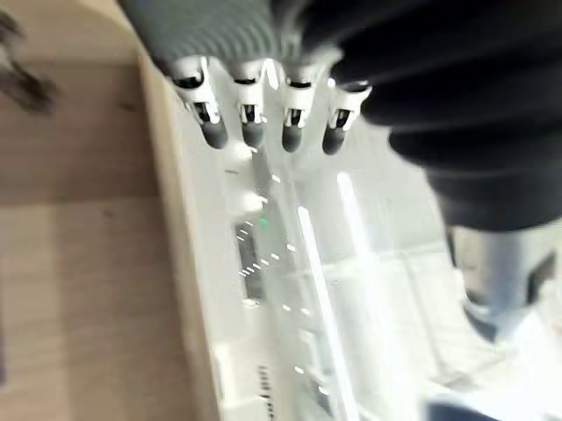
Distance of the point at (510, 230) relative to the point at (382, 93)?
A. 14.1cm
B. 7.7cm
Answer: B
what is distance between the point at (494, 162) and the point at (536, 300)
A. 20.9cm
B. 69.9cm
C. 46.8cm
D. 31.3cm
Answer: A
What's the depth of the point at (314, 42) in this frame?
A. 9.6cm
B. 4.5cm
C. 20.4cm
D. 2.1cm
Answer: B
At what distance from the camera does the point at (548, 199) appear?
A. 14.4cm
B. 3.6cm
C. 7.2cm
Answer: C
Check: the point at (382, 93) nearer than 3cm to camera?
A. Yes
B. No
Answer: B
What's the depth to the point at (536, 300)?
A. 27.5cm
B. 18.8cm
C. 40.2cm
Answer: B
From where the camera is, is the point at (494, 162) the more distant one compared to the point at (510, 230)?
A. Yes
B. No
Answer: B
